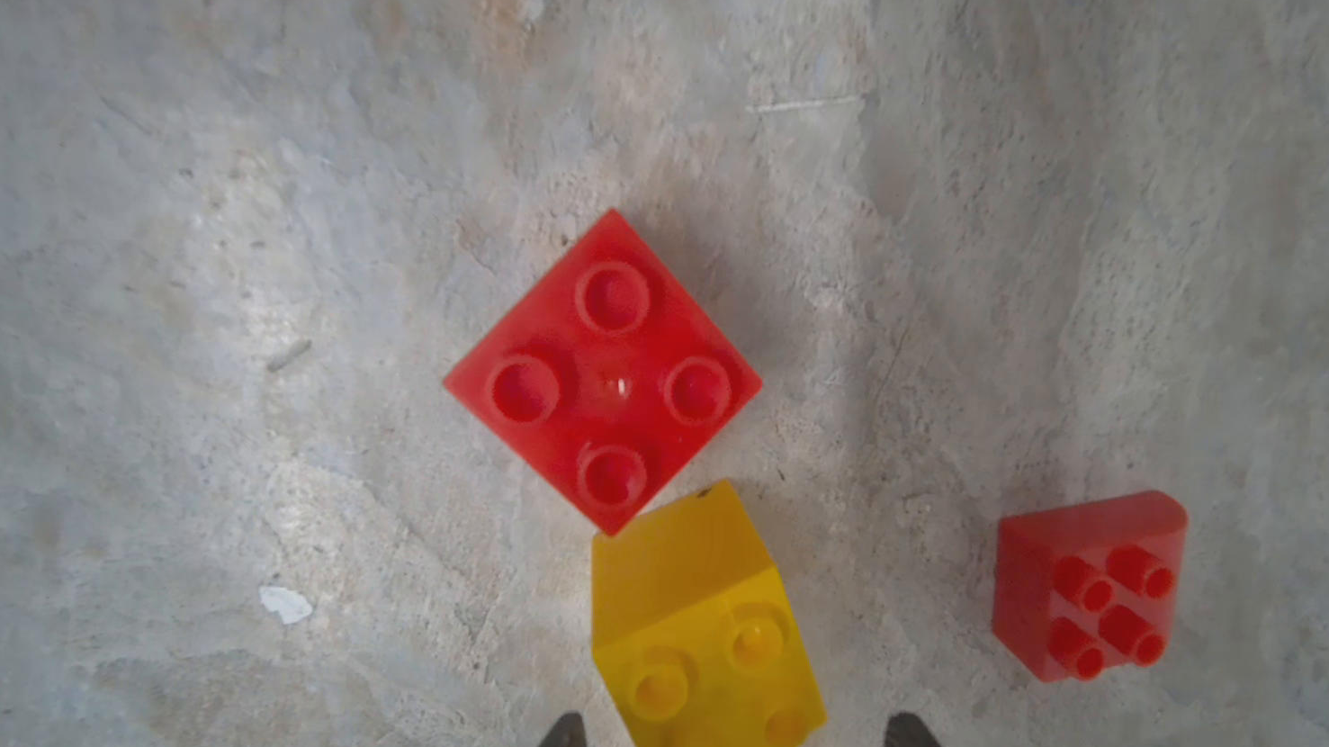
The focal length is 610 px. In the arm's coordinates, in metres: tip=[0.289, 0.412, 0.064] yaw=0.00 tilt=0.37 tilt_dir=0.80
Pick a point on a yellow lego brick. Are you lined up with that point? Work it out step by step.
Yellow lego brick: pixel (699, 650)
Where the gripper would land: (726, 692)
Gap right in the image ≈ -0.004 m
Gap up in the image ≈ 0.008 m
Image right, in the arm's axes = (cos(yaw), sin(yaw)) = (cos(0.00), sin(0.00)) = (1.000, 0.000)
Image up, in the arm's axes = (-sin(yaw), cos(yaw)) = (0.000, 1.000)
Move = gap right × image right + gap up × image up = -0.004 × (1.000, 0.000) + 0.008 × (0.000, 1.000) = (-0.004, 0.008) m
Target = tip + move = (0.289, 0.412) + (-0.004, 0.008) = (0.285, 0.420) m
Length of the move = √((-0.004)² + 0.008²) = 0.009 m
Lined up (within 0.02 m)? 0.009 < 0.02, so yes
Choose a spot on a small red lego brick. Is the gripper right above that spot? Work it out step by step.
Small red lego brick: pixel (603, 376)
Where the gripper would land: (726, 692)
Gap right in the image ≈ -0.019 m
Gap up in the image ≈ 0.053 m
Image right, in the arm's axes = (cos(yaw), sin(yaw)) = (cos(0.00), sin(0.00)) = (1.000, 0.000)
Image up, in the arm's axes = (-sin(yaw), cos(yaw)) = (0.000, 1.000)
Move = gap right × image right + gap up × image up = -0.019 × (1.000, 0.000) + 0.053 × (0.000, 1.000) = (-0.019, 0.053) m
Target = tip + move = (0.289, 0.412) + (-0.019, 0.053) = (0.270, 0.465) m
Length of the move = √((-0.019)² + 0.053²) = 0.056 m
Lined up (within 0.02 m)? 0.056 ≥ 0.02, so no
